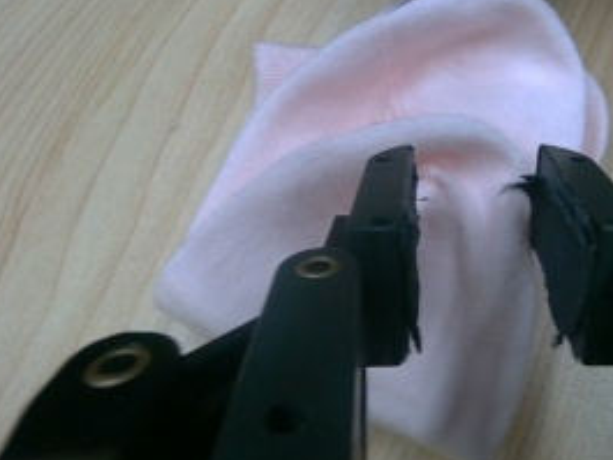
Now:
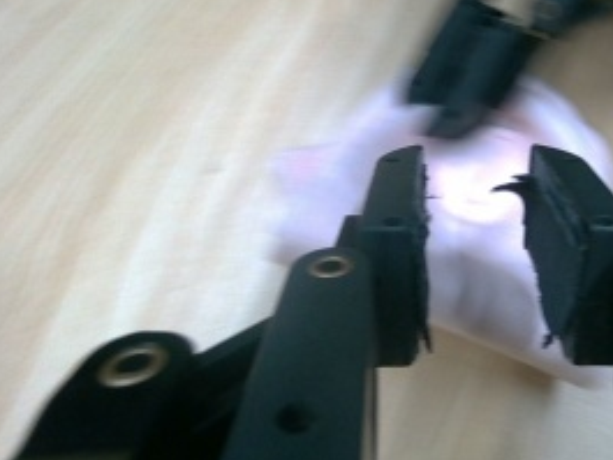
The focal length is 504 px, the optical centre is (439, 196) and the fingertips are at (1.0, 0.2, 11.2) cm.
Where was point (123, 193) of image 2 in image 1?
[74, 152]
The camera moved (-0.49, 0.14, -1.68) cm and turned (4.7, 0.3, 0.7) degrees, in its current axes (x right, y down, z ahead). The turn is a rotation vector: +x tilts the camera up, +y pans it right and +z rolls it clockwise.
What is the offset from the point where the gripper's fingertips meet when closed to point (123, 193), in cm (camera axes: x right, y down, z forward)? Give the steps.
Same point in image 1: (74, 152)
Lens distortion: small
Without the rotation = (74, 152) rotated by (-4.7, -0.3, -0.7) degrees = (71, 198)
Parallax in x = 71 - 123 = -52 px
Pixels from centre = 71 - 439 = -368 px
Depth = (focal length * move right - pixels from centre * move ahead) / parallax = (504 * (-0.49) - (-368) * (-1.68)) / (-52) = (-246.96 - 618.24) / (-52) = -865.2 / (-52) = 16.6 cm
Right of the camera = (x - centre x) * depth / focal length = (123 - 439) * 16.6 / 504 = -10.4 cm
Down from the camera = (y - centre y) * depth / focal length = (193 - 196) * 16.6 / 504 = -0.1 cm
Offset = (right, down, depth) - fingertips = (-10.4, -0.1, 16.6) - (1.0, 0.2, 11.2) = (-11.4, -0.3, 5.4) cm
Would closing now pinch that exact spot? no
